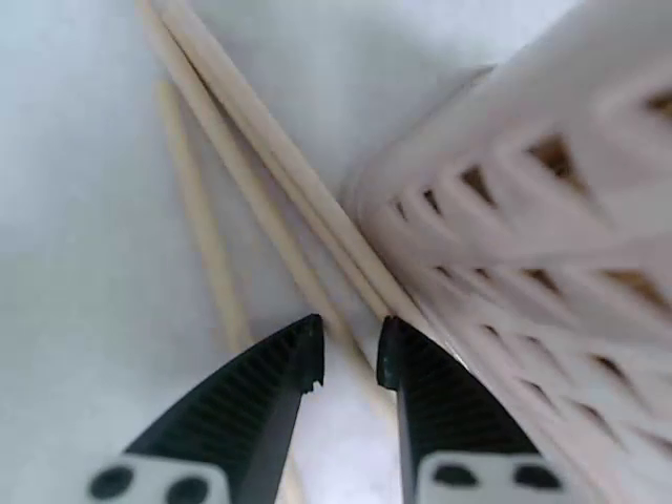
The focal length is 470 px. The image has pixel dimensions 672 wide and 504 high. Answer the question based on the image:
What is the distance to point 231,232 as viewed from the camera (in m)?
0.127

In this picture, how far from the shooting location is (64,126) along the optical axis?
117 mm

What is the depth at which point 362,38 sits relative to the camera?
0.134 metres

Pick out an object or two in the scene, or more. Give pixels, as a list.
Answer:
- basket wall (525, 242)

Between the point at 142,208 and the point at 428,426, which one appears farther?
the point at 142,208

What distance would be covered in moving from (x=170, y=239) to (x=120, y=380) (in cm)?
3.8

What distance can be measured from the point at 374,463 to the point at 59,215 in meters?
0.108

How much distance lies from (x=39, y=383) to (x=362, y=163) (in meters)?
0.100

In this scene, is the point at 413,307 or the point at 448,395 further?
the point at 413,307

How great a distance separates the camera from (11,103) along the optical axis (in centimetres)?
11.4

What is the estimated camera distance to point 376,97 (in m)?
0.135

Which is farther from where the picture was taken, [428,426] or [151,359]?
[151,359]

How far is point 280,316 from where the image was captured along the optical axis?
132 mm

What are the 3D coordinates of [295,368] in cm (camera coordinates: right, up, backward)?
(-1.2, -2.7, -11.1)

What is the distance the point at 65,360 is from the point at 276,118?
0.269 ft

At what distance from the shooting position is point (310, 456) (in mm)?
133

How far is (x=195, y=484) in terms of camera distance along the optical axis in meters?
0.074

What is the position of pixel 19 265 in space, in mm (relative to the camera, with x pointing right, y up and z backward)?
(-80, -3, -115)
